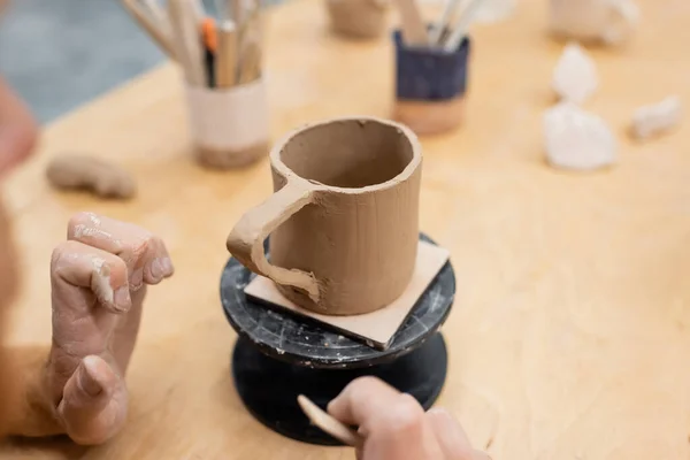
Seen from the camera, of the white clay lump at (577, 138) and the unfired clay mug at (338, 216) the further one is the white clay lump.
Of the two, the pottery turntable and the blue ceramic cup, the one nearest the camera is the pottery turntable.
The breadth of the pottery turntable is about 12.4 centimeters.
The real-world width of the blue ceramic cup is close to 7.0 centimeters.
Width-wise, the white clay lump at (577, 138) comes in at 6.6 centimeters.
